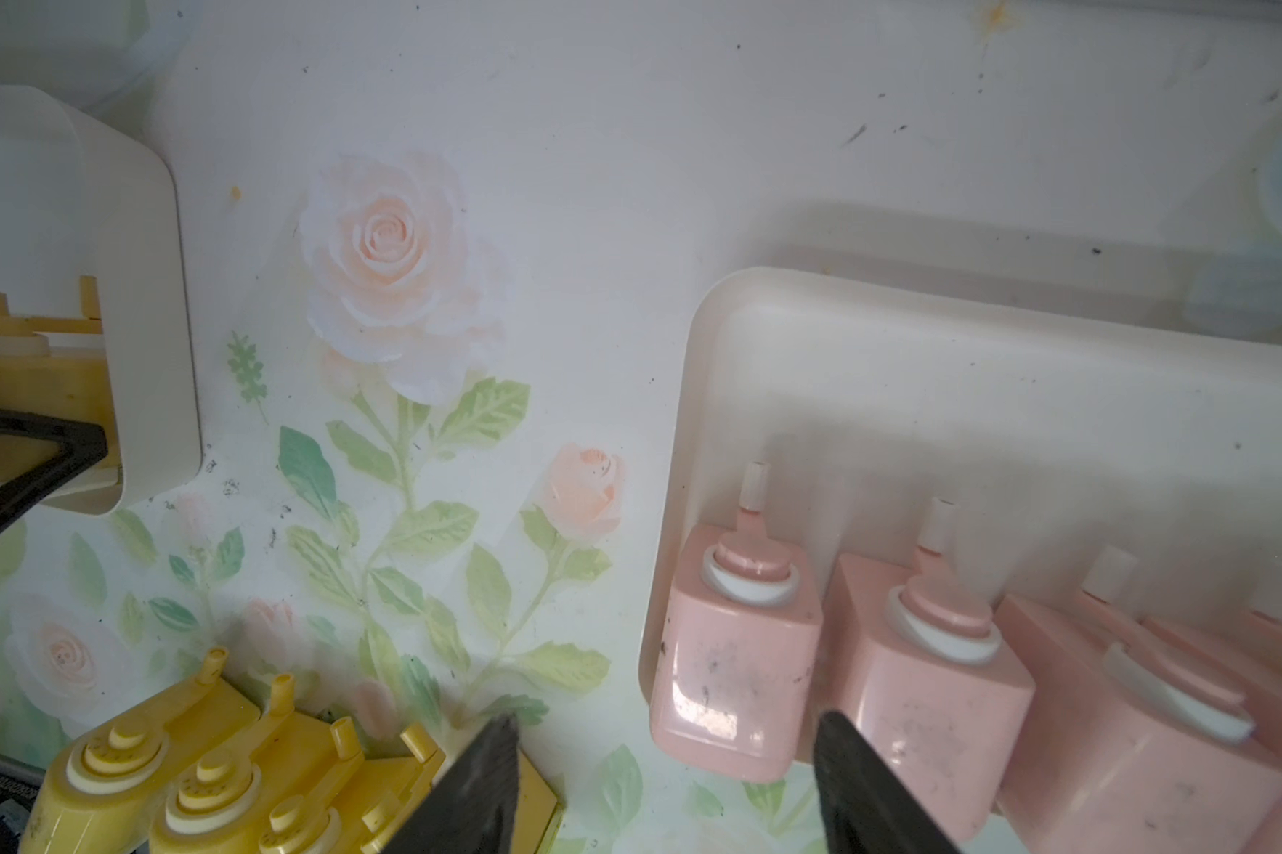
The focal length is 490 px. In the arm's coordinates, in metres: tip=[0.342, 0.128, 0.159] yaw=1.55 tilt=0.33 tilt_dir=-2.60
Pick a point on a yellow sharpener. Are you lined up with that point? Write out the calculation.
Yellow sharpener: pixel (110, 775)
Spot straight below the gripper: (710, 561)
Error right in the picture: about -0.298 m
Error up in the picture: about -0.126 m
Picture right, in the arm's axes = (cos(yaw), sin(yaw)) = (cos(1.55), sin(1.55)) = (0.021, 1.000)
Picture up, in the arm's axes = (-sin(yaw), cos(yaw)) = (-1.000, 0.021)
Move = error right * picture right + error up * picture up = -0.298 * (0.021, 1.000) + (-0.126) * (-1.000, 0.021) = (0.120, -0.301) m
Goal = tip + move = (0.342, 0.128) + (0.120, -0.301) = (0.462, -0.173) m
Distance to move = sqrt(0.120^2 + (-0.301)^2) = 0.324 m
Lined up (within 0.02 m)? 0.324 >= 0.02, so no
